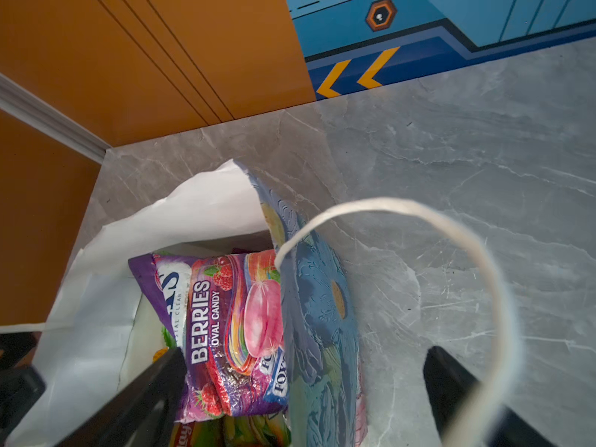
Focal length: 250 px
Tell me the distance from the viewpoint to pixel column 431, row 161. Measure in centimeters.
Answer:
Roughly 39.1 centimeters.
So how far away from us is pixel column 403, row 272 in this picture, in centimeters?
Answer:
Pixel column 403, row 272 sits about 35.3 centimeters away.
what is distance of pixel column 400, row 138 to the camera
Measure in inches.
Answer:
16.6 inches, roughly.
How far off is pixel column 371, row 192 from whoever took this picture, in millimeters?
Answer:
About 406 millimeters.
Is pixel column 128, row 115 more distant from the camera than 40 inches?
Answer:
no
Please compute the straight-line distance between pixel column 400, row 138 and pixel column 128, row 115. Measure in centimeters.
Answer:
~61.1 centimeters
